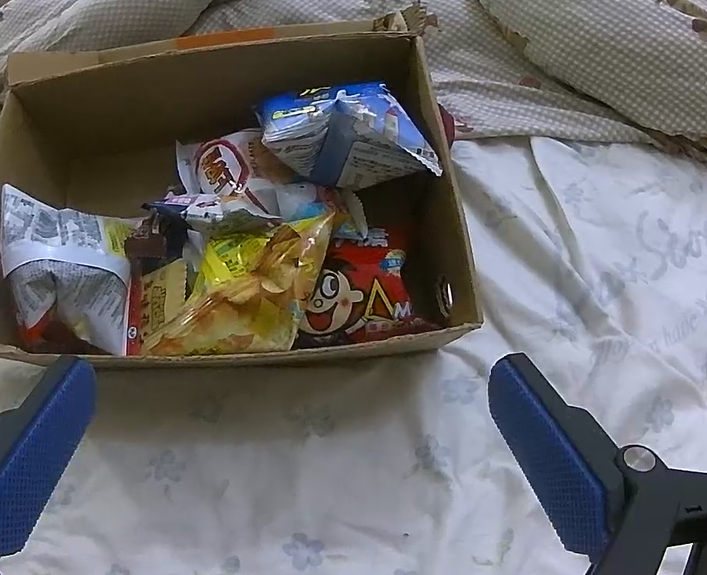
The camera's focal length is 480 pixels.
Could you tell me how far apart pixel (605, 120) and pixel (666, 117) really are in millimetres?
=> 65 mm.
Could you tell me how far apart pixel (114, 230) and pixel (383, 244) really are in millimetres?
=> 168 mm.
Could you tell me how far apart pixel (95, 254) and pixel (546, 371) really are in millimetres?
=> 281 mm.
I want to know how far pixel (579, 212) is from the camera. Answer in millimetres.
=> 352 mm.
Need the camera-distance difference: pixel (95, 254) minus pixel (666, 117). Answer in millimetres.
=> -119 mm.
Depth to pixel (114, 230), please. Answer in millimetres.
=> 275 mm.
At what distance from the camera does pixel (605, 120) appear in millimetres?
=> 397 mm.
